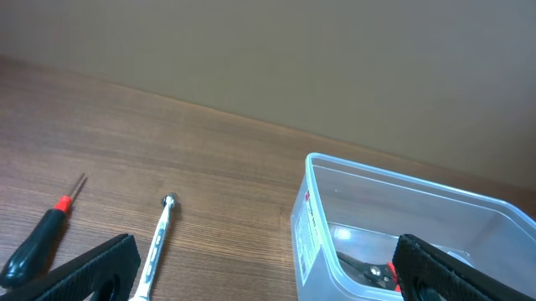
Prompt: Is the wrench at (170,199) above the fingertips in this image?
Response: Yes.

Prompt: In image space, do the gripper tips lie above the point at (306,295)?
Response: Yes.

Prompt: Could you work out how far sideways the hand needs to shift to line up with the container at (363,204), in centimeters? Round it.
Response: I'd say 13 centimeters to the right.

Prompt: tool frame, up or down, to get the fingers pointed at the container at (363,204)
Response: In the tool frame, pointing straight at the container at (363,204) requires the gripper to move down.

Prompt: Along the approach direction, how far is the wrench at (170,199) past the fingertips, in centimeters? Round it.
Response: Around 19 centimeters to go.

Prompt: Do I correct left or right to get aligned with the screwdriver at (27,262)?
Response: That's left.

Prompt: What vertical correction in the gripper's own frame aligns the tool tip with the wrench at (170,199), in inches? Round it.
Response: The up/down offset of the wrench at (170,199) from the tool axis, in the gripper frame, is 5 inches down.

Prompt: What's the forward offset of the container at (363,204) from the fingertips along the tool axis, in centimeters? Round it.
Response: About 23 centimeters.

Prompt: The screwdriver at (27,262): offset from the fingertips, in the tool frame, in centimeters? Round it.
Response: The fingertips will meet the screwdriver at (27,262) after a gripper-frame move of 19 centimeters to the left, 10 centimeters down and 8 centimeters forward.

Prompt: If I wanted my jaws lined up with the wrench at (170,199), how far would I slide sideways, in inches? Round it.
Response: For the wrench at (170,199): 4 inches to the left.

